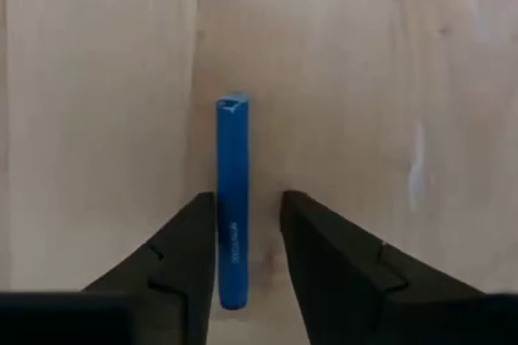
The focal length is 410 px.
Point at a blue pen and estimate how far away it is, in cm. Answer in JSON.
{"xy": [233, 105], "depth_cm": 9.7}
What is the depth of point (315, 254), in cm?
8.0
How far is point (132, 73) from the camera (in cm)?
9.9
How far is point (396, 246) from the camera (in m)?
0.11
